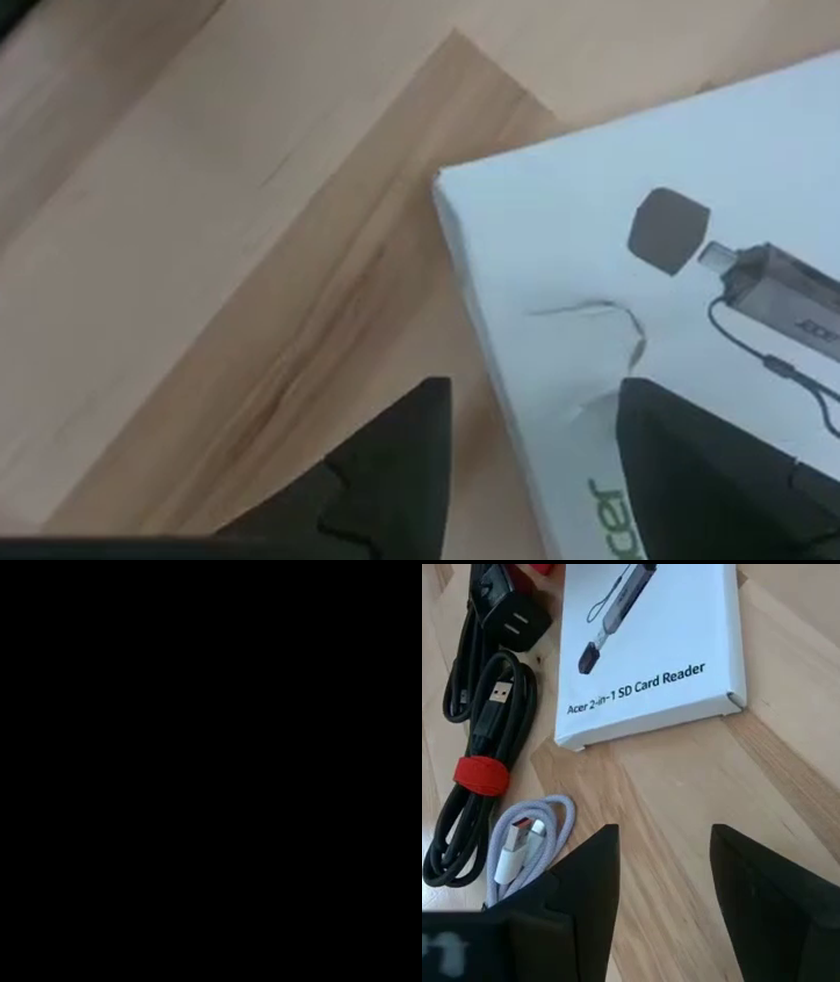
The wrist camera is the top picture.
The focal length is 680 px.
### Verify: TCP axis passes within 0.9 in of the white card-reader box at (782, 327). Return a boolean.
false

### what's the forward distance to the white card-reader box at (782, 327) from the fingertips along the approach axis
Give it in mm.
14 mm

